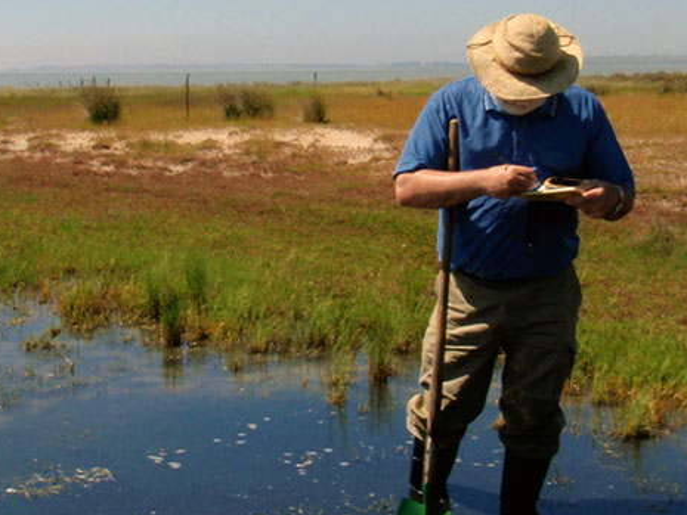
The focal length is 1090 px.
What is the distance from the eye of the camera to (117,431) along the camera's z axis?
18.0 feet

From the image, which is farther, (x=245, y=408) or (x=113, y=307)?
(x=113, y=307)

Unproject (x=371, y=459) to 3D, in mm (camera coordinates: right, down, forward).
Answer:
(133, 961, 5183)

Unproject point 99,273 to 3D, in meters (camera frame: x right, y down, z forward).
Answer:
(-2.02, 0.14, 8.99)

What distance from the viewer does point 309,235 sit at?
1131cm

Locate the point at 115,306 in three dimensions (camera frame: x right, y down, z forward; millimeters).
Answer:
(-1681, 360, 8009)

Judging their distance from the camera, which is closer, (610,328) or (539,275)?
(539,275)

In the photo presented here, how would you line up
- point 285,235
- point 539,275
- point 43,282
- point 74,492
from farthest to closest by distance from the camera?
1. point 285,235
2. point 43,282
3. point 74,492
4. point 539,275

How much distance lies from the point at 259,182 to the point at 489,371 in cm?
1238

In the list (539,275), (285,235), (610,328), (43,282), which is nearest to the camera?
(539,275)

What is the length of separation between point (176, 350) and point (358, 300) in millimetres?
1445

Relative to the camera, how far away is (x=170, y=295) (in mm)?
7786

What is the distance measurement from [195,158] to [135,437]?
45.9ft

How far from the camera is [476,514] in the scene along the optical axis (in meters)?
4.59

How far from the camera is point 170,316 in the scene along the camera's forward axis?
23.9 feet

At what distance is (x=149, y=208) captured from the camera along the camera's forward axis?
1323cm

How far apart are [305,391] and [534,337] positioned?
2.47 metres

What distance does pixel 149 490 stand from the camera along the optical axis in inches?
186

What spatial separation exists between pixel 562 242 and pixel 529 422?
687 mm

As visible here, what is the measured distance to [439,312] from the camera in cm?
403

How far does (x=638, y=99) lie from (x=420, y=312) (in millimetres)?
24945

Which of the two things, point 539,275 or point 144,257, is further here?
point 144,257

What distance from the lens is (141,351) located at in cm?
703
